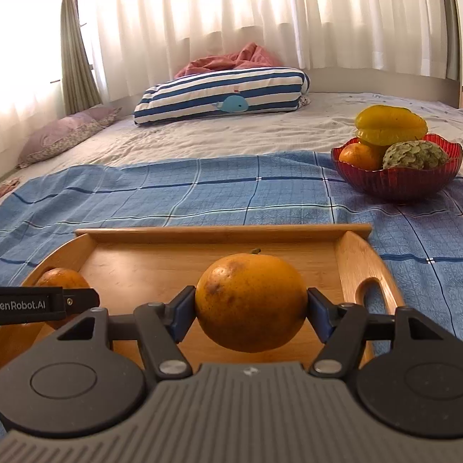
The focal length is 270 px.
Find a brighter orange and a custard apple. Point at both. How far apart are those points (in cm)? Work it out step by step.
Brighter orange: pixel (251, 296), depth ≈ 11.1 cm
Custard apple: pixel (415, 154), depth ≈ 28.9 cm
Gap in the image plane ≈ 24.6 cm
Depth gap = 28.9 - 11.1 = 17.8 cm
Straight-line distance = √(gap in the image plane² + depth gap²) = √(24.6² + 17.8²) = 30.4 cm
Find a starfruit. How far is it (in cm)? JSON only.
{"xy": [390, 124], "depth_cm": 33.5}
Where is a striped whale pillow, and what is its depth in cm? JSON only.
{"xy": [219, 95], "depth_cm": 87.2}
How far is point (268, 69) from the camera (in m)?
0.853
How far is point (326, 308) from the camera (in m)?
0.100
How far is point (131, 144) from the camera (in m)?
0.771
